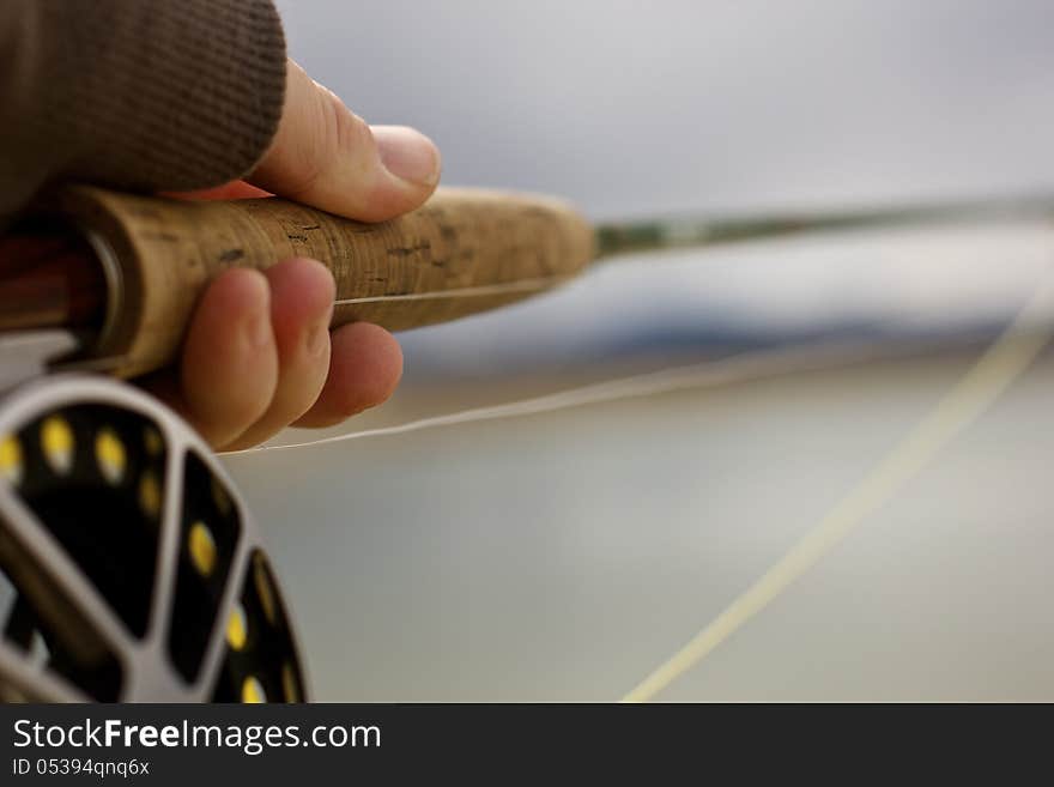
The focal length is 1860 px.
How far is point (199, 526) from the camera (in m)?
0.405
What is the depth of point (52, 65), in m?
0.381
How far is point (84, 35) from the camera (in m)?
0.386
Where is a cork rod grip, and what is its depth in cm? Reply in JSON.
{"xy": [359, 258], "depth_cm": 48.7}
